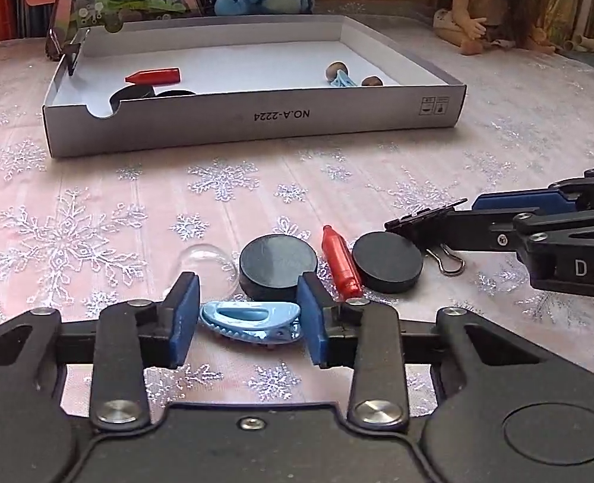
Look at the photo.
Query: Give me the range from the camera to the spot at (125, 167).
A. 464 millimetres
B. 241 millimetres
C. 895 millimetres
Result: B
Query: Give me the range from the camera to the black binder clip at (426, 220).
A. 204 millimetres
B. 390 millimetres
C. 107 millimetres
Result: A
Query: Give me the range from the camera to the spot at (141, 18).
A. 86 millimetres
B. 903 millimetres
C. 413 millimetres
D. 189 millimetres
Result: C
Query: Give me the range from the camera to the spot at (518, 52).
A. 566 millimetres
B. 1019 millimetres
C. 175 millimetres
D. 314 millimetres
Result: A
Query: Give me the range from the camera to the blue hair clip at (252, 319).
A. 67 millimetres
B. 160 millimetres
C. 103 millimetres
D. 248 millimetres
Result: B
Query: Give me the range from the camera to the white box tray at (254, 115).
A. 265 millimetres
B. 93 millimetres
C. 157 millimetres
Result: A
